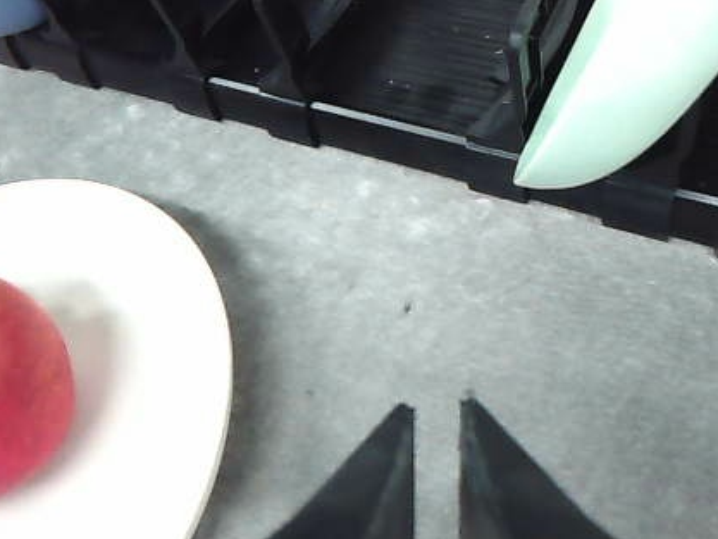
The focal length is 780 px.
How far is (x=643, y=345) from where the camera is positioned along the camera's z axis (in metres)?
0.24

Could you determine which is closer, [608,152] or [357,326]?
[608,152]

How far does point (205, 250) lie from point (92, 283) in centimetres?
4.7

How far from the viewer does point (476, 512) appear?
0.10 meters

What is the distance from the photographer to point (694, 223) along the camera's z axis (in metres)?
0.24

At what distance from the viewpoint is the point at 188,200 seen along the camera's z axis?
0.33 metres

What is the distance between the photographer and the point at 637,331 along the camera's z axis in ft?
0.79

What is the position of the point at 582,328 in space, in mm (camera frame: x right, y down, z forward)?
(72, 19, 247)

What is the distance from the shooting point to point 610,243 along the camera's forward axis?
0.848ft

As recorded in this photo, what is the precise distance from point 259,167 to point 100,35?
10.4cm

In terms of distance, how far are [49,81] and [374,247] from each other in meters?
0.20

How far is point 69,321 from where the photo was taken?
31.4cm

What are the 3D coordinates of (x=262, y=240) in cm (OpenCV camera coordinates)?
(-3.7, -1.1, 30.5)

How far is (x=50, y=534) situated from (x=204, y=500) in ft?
0.21

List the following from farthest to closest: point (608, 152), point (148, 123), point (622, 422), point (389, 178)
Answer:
point (148, 123)
point (389, 178)
point (622, 422)
point (608, 152)

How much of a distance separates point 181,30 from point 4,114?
0.13m

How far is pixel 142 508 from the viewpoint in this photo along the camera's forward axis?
25.8cm

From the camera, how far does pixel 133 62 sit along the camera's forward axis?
0.34m

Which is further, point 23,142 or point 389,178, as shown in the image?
point 23,142

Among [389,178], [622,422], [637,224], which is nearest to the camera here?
[622,422]

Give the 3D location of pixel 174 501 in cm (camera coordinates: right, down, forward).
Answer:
(-5.6, 7.1, 24.9)

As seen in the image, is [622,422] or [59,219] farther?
[59,219]
